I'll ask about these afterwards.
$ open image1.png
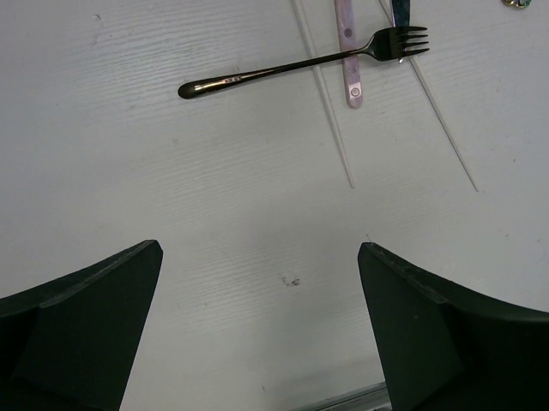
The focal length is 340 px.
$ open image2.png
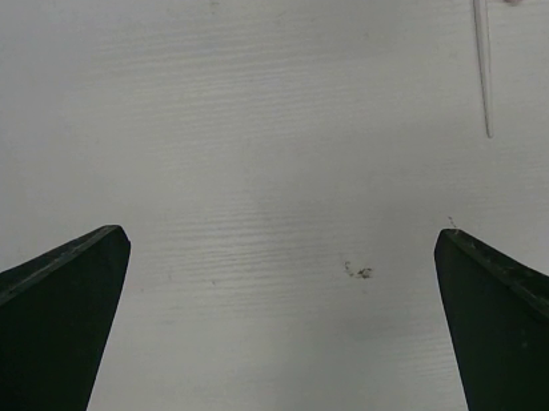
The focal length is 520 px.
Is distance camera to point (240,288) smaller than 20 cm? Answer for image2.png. No
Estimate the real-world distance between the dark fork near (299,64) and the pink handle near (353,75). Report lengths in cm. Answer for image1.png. 4.5 cm
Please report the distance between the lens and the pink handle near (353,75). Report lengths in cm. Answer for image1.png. 27.4 cm
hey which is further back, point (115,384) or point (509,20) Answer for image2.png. Point (115,384)
